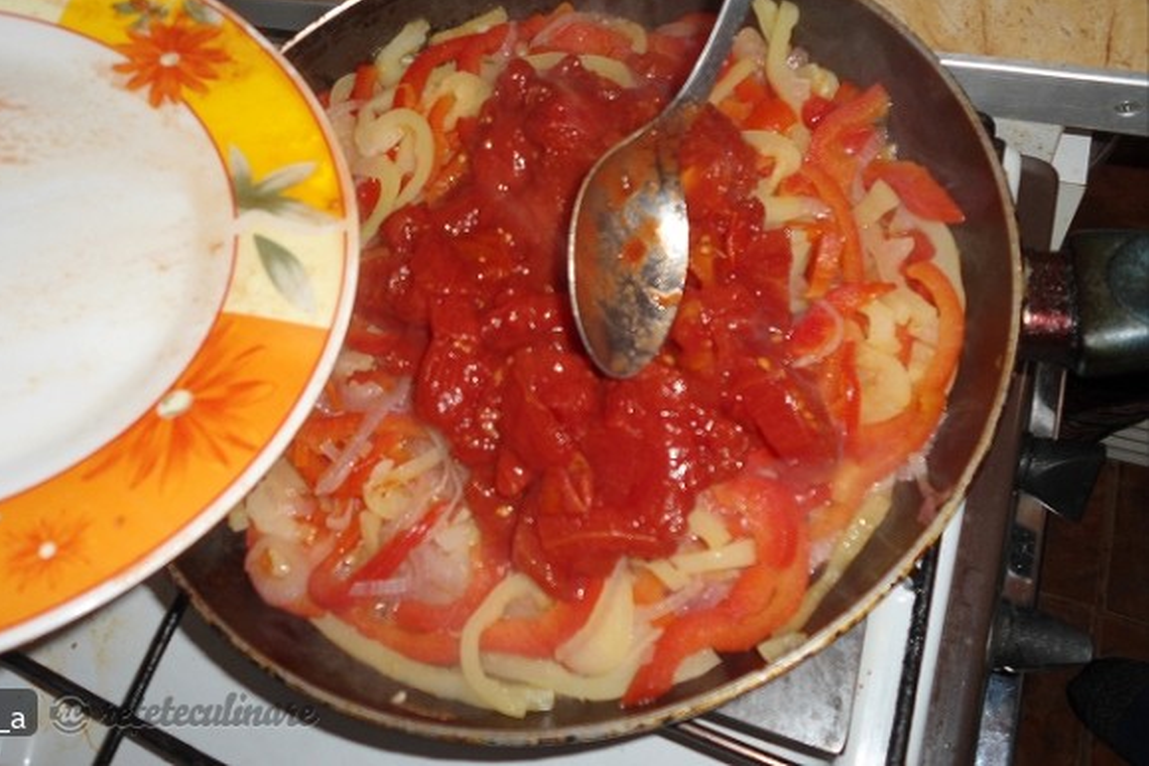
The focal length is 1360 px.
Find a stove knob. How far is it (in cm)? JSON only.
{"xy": [1034, 641], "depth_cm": 47.4}
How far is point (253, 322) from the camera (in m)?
0.38
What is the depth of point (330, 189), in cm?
39.1
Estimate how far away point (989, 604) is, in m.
0.46
